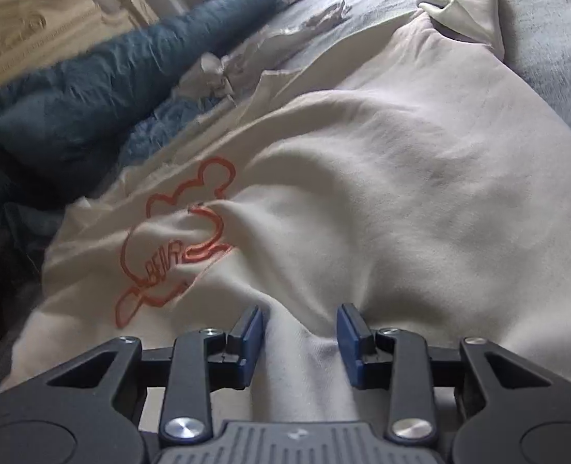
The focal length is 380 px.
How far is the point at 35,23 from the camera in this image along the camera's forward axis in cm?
118.9

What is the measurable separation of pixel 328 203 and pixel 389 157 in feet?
0.11

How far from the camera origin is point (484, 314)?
0.11 metres

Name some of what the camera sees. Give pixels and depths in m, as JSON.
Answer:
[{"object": "cream sweatshirt", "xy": [421, 175], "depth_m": 0.149}]

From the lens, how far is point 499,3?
28.4cm

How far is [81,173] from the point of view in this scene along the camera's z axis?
76.5 centimetres

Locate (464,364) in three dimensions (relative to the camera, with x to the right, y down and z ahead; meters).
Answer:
(0.041, 0.031, 0.079)

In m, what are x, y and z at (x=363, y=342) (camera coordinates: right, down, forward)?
(0.020, 0.029, 0.097)

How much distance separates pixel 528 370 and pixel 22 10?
1851 mm

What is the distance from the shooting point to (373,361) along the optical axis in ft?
0.30

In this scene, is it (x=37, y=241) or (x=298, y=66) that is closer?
(x=298, y=66)

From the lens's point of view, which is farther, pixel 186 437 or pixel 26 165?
pixel 26 165

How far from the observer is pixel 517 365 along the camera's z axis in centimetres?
7.1

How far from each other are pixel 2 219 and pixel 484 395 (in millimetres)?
891

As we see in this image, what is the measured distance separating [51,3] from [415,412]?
1.91 metres

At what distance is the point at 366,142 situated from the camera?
0.591 feet

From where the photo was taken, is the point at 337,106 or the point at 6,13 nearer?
the point at 337,106

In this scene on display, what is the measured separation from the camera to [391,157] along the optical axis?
164 millimetres
